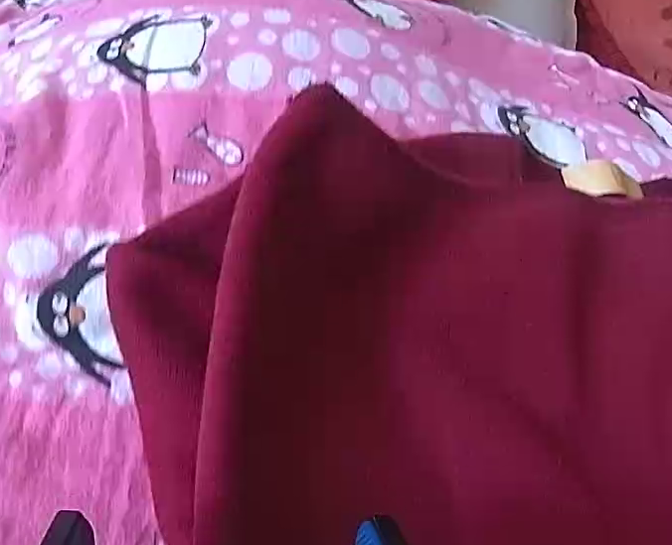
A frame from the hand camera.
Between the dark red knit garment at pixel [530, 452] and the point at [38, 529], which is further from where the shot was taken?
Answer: dark red knit garment at pixel [530, 452]
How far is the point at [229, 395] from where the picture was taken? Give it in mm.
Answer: 150
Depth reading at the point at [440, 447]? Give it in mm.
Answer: 174
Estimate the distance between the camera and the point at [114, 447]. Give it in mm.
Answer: 180
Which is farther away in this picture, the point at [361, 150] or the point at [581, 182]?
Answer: point at [581, 182]
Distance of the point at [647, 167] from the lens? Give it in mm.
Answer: 296
